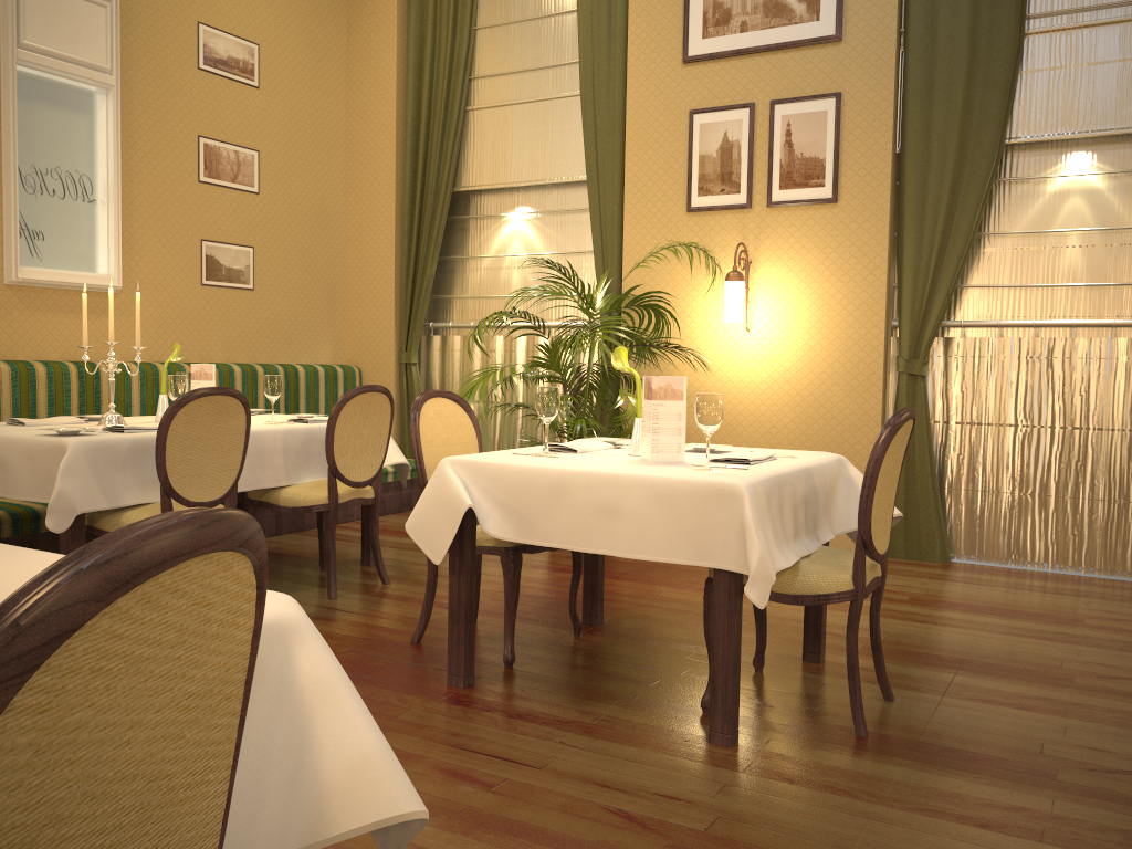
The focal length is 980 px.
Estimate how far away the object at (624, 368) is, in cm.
338.3
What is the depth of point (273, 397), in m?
4.515
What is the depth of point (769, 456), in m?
3.408
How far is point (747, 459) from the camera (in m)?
3.225
